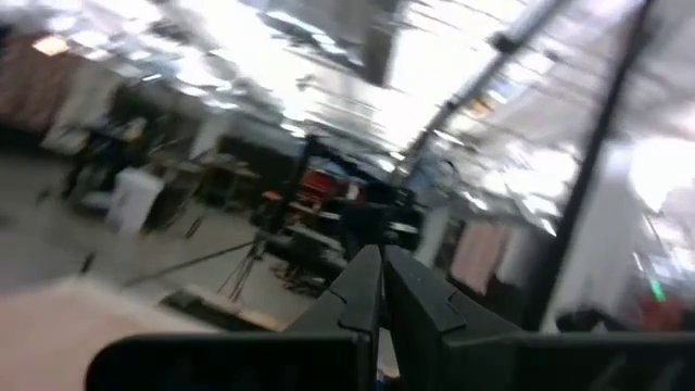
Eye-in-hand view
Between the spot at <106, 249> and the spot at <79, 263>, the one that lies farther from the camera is the spot at <106, 249>.
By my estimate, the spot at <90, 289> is 1.3 feet from the camera.
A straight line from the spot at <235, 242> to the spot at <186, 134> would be 4.9 feet long.
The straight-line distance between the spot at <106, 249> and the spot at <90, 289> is 10.7 feet.
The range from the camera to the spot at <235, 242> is 14.4 feet.
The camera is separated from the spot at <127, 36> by 13.4 feet.
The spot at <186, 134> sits 14.4 feet from the camera.
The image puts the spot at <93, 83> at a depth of 13.5 feet.
